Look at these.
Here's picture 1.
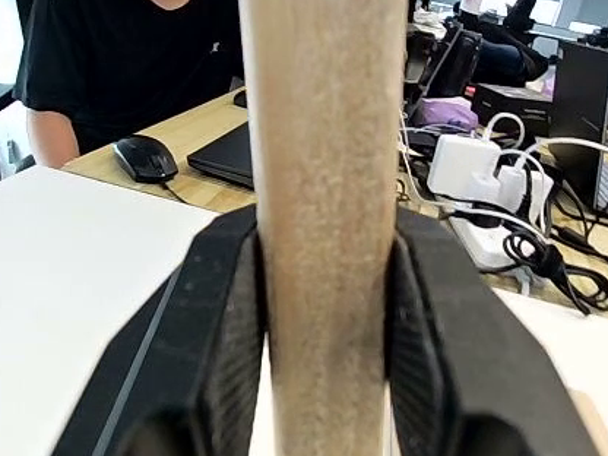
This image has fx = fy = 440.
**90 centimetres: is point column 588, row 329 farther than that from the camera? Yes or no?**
no

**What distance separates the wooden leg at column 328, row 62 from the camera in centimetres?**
6.4 centimetres

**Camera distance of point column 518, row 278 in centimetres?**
47.7 centimetres

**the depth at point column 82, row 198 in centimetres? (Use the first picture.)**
48.0 centimetres

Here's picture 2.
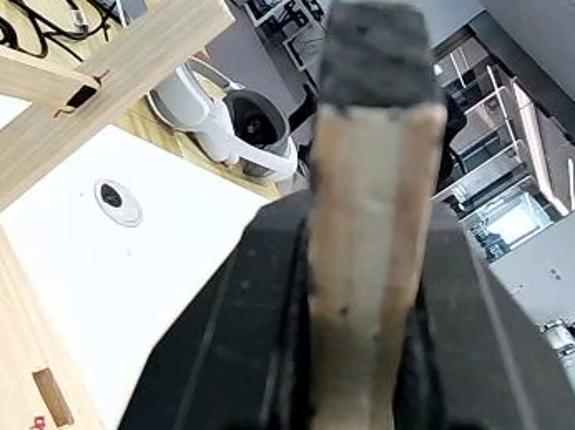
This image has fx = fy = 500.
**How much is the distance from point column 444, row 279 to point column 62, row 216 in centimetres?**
44.1 centimetres

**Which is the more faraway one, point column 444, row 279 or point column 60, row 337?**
point column 60, row 337

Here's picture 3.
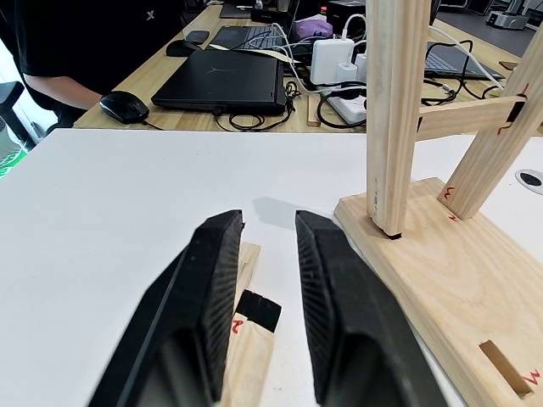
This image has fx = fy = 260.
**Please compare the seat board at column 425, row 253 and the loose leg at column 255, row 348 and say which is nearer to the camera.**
the loose leg

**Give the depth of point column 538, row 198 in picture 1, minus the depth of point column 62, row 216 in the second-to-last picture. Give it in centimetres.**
7.5 centimetres

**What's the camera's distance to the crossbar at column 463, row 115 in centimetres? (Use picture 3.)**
20.6 centimetres

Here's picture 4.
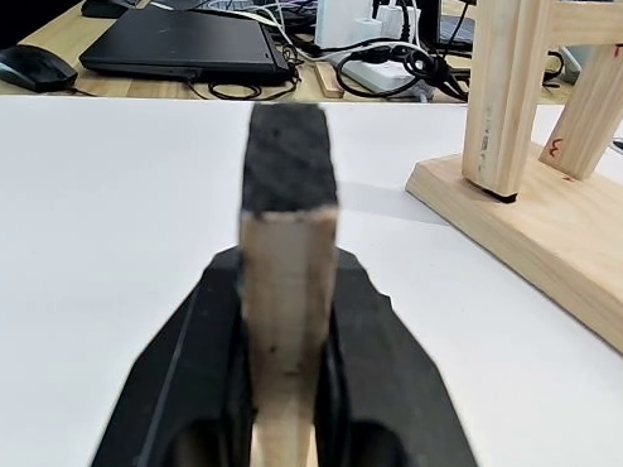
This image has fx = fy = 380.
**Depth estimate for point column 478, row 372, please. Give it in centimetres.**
19.1 centimetres

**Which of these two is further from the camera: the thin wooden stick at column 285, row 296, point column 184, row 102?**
point column 184, row 102

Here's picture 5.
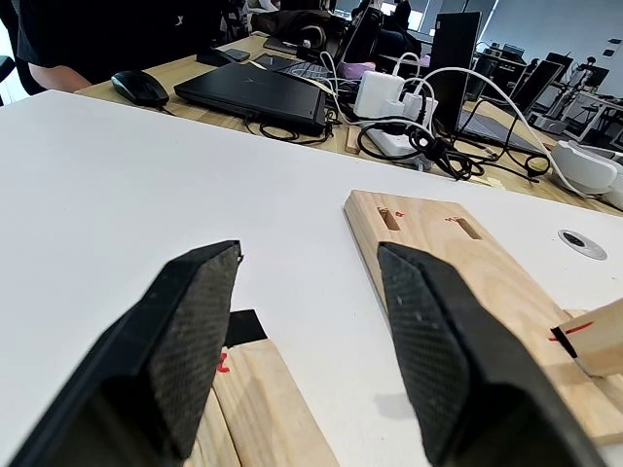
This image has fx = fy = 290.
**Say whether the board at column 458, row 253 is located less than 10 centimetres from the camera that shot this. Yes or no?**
no

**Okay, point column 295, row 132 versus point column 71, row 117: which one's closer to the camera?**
point column 71, row 117

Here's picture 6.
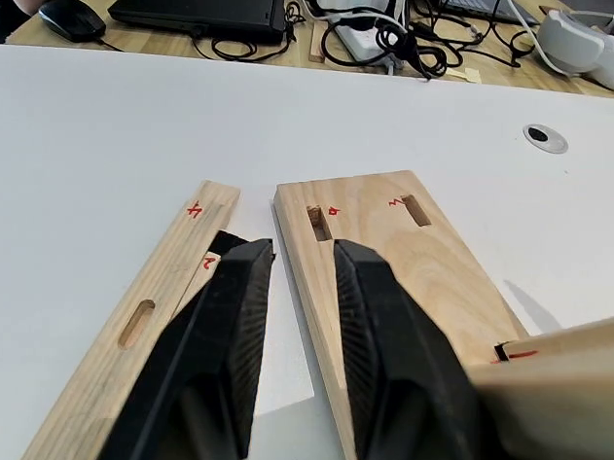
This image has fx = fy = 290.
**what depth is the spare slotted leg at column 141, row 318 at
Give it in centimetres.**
19.1 centimetres

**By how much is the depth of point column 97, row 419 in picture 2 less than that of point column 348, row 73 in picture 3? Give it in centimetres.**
16.4 centimetres

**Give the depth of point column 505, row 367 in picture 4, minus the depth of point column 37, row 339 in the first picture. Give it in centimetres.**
-11.6 centimetres

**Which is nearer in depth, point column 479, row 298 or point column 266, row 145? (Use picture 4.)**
point column 266, row 145

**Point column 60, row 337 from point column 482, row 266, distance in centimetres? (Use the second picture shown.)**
37.4 centimetres

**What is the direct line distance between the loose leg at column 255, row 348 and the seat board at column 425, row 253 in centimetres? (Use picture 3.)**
17.5 centimetres

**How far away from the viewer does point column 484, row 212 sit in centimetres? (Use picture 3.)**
31.4 centimetres

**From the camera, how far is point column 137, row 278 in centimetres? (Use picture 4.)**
20.9 centimetres

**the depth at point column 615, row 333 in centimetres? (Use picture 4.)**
21.0 centimetres

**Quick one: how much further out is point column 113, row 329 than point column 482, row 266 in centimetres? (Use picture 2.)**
36.0 centimetres

